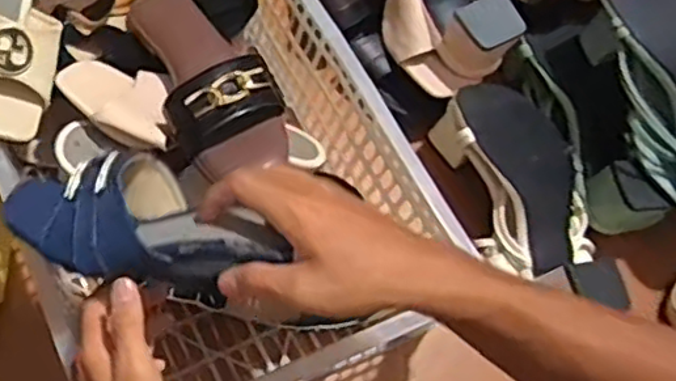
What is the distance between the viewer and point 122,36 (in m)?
0.667

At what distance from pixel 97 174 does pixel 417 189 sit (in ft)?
0.853

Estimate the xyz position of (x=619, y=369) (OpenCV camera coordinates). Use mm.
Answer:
(142, 96, 440)

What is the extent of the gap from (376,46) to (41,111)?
1.135 feet

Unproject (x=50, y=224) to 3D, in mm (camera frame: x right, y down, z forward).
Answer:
(-196, 23, 468)

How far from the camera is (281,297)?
42.9 centimetres

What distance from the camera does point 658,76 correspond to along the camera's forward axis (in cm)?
66.6

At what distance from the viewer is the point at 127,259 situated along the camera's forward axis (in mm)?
443

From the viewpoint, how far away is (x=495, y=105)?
71.3 cm

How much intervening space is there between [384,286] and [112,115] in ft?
0.968

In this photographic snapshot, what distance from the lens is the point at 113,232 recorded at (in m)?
0.447

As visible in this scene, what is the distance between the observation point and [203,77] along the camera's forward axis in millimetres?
587

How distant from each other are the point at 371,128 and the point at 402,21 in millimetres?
148

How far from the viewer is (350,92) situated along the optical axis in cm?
66.2

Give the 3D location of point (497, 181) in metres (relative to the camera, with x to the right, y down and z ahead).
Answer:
(0.132, -0.009, 0.703)

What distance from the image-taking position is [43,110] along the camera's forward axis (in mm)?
575
